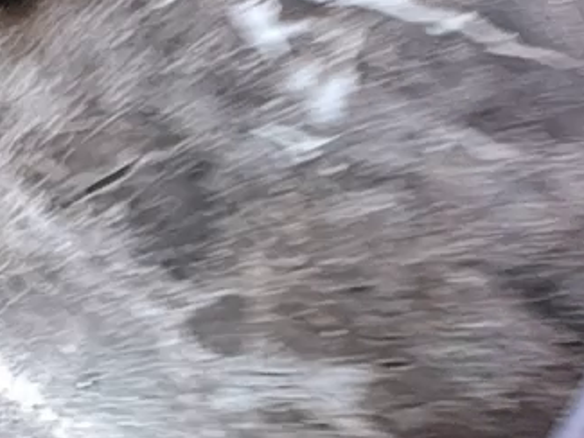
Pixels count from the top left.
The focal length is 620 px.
What depth would a depth sensor at the camera report for the surface at (58, 42)?
[a] 165 mm [b] 359 mm
Answer: a
How much distance lies between the surface at (511, 146) and the surface at (58, 42), point to point?
[a] 62 mm [b] 270 mm [c] 29 mm [d] 129 mm
Answer: d
Tell me how far into the scene the surface at (31, 343) sits, measured from the camera.
[a] 151 mm [b] 71 mm
Answer: a
